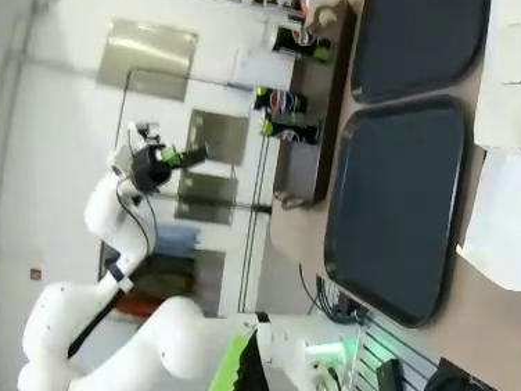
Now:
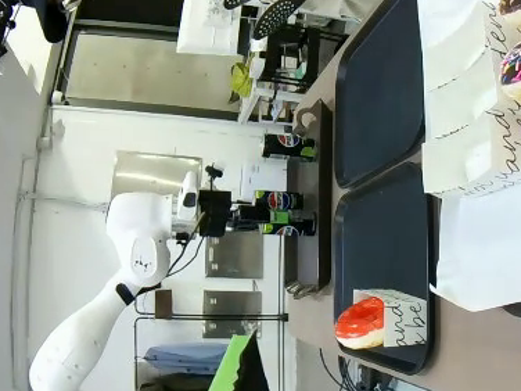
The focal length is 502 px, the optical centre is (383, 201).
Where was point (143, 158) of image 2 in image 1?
[139, 28]
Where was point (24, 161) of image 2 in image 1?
[16, 21]
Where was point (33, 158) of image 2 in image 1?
[27, 18]
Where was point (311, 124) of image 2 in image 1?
[329, 23]
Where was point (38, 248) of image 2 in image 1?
[19, 111]
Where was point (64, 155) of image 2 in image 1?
[59, 18]
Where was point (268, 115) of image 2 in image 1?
[272, 0]
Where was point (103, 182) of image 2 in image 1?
[94, 48]
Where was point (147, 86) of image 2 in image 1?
out of view
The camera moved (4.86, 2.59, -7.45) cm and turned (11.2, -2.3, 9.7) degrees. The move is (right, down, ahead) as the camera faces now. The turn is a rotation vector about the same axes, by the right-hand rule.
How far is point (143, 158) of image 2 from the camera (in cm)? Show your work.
Match in image 1: (139, 28)
Lens distortion: too large to triangulate
Depth by eye ≈ 407.6 cm
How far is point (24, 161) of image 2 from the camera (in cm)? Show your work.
Match in image 1: (16, 21)
Lens distortion: too large to triangulate
Depth by eye ≈ 335.9 cm
